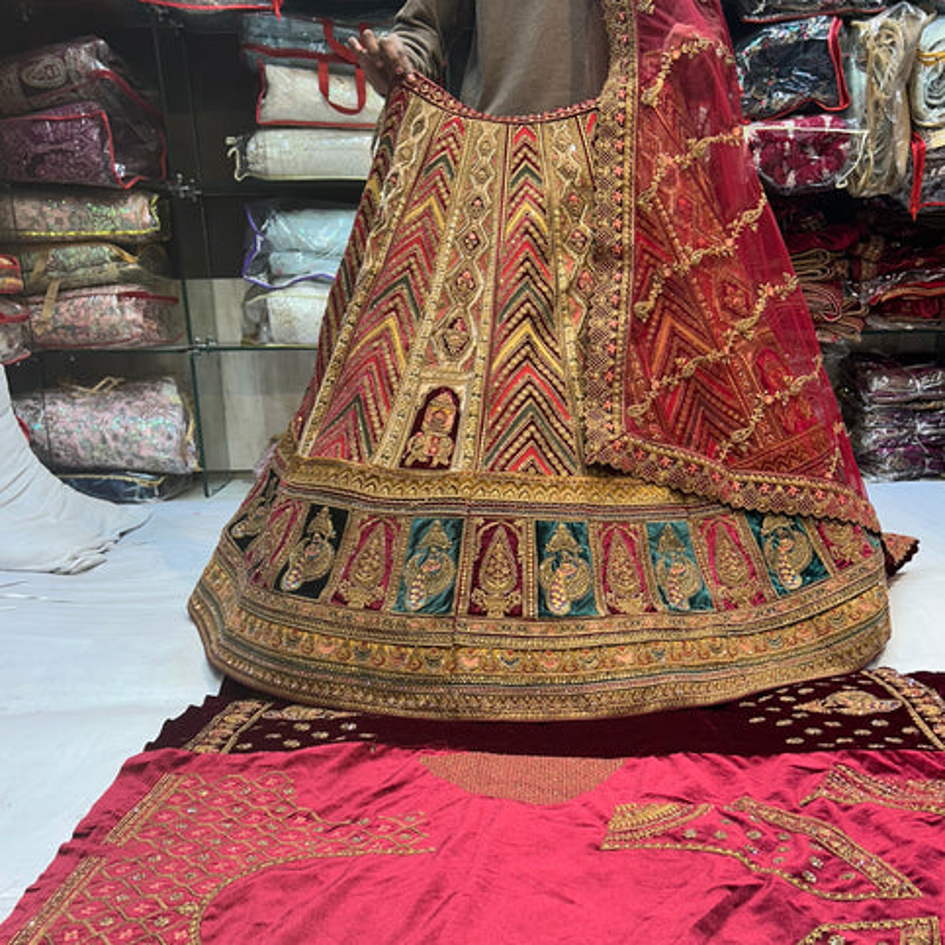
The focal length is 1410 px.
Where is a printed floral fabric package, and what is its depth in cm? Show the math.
Position in the image: (112, 427)
Opposite edges: (18, 415), (194, 435)
Size in pixels = √((194 - 18)² + (435 - 415)²) = 177 px
Physical size ≈ 42.1 cm
Depth = focal length · physical size / size in pixels = 1410 · 42.1 / 177 = 335.4 cm
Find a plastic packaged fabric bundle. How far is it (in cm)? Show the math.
Position in the image: (883, 94)
Opposite edges: (875, 194), (889, 8)
Size in pixels = √((889 - 875)² + (194 - 8)²) = 187 px
Physical size ≈ 41.7 cm
Depth = focal length · physical size / size in pixels = 1410 · 41.7 / 187 = 314.4 cm
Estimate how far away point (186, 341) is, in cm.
351.8
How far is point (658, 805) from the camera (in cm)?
194.7
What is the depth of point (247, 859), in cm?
186.4
